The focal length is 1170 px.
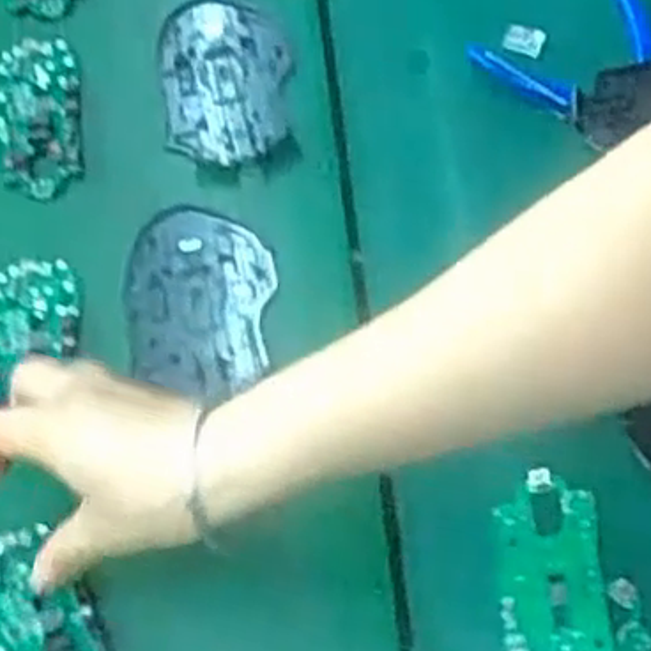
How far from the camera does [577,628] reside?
47.7 centimetres

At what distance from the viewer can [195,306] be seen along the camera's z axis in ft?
1.909

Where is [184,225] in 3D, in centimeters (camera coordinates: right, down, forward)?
(-7.2, -5.1, 60.6)

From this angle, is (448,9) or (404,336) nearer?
(404,336)

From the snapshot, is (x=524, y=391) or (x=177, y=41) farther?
(x=177, y=41)

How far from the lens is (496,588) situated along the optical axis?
495 mm

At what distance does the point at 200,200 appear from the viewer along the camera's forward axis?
613mm

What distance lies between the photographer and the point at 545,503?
1.659 feet

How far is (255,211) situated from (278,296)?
53mm

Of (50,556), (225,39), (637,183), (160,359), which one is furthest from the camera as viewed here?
(225,39)

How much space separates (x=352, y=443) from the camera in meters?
0.411

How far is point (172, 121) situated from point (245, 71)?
0.158ft

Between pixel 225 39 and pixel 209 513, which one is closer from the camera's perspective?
pixel 209 513

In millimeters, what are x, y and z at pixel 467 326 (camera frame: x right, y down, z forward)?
(48, 0, 388)

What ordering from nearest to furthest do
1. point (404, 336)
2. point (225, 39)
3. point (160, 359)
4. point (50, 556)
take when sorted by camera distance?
point (404, 336) < point (50, 556) < point (160, 359) < point (225, 39)

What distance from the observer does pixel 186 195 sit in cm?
61.6

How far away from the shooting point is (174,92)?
64.5cm

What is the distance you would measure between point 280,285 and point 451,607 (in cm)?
18.2

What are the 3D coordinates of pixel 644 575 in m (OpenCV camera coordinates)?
(0.140, 0.110, 0.504)

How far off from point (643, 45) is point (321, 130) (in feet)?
0.602

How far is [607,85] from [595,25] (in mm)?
63

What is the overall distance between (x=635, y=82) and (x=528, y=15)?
3.44 inches

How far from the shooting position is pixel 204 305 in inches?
22.92
